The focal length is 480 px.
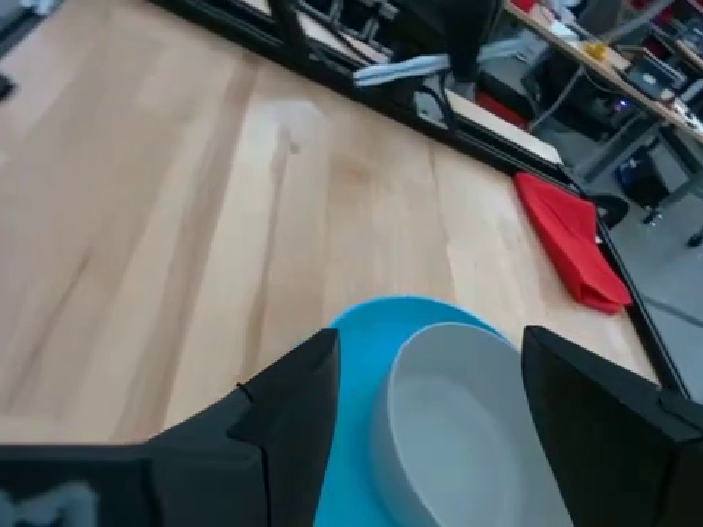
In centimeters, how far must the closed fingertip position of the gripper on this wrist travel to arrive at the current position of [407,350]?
19.6

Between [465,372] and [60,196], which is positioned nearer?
[60,196]

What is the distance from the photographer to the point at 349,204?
469mm

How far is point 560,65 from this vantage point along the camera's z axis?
2.566 m

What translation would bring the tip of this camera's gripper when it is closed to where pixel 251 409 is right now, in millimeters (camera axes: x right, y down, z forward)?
(-32, 2, -40)

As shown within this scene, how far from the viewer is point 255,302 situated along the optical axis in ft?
1.141

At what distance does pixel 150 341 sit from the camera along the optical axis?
294mm

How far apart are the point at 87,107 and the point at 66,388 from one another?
0.237m

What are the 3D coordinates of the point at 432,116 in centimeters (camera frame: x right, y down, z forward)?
(11.1, -19.9, 63.2)

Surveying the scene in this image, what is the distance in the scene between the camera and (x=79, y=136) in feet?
1.203

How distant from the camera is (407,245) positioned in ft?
1.553

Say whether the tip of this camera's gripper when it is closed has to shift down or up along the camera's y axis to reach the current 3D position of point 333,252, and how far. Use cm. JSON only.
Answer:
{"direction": "up", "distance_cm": 2.8}

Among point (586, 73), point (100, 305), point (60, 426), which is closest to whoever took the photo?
point (60, 426)

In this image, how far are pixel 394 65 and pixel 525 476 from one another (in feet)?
1.583

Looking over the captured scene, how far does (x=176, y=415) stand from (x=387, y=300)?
16.8 cm

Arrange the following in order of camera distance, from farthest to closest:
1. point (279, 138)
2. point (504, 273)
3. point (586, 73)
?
point (586, 73) → point (504, 273) → point (279, 138)

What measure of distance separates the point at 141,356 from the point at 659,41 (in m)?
4.179

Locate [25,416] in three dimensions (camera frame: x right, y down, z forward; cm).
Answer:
(-16.0, 7.6, 24.2)

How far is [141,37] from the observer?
0.477 meters

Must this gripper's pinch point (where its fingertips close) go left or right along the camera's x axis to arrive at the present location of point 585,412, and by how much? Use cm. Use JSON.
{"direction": "right", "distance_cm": 2.0}

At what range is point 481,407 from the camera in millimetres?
368

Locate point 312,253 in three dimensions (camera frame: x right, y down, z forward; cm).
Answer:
(-3.2, -0.8, 40.4)

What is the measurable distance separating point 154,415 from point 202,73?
1.158ft

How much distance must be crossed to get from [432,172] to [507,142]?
19.9 centimetres

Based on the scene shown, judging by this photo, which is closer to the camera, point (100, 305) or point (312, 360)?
point (312, 360)

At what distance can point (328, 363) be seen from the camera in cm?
8.9

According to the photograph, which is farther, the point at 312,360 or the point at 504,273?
the point at 504,273
